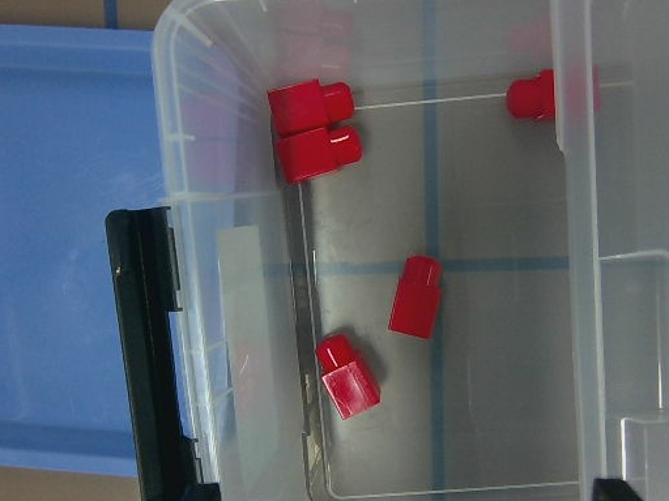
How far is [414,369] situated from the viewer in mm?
469

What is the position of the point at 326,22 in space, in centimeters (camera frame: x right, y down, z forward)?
(-0.4, -12.1, 32.8)

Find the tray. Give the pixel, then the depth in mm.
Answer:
[41, 248], 487 mm

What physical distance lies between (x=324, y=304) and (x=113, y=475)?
0.225 meters

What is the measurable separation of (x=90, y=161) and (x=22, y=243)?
8.6 centimetres

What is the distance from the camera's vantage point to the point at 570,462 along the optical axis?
0.465 m

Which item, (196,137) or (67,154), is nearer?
(196,137)

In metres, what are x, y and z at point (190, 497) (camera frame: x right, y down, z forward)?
(-0.033, 0.056, 0.136)

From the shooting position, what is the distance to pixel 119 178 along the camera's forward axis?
477 millimetres

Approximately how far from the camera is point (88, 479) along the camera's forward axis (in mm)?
496

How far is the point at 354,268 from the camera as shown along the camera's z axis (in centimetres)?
46.7

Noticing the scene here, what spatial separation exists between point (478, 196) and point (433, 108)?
7.3cm

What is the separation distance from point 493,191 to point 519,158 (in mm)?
30

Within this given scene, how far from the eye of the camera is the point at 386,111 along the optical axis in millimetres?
455

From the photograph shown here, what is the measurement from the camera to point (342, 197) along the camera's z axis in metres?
0.463

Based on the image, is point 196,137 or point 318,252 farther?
point 318,252

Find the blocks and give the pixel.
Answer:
(414, 296)

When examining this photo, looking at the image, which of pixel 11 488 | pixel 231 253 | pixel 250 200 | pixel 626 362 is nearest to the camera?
pixel 231 253

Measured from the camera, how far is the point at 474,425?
1.536 ft
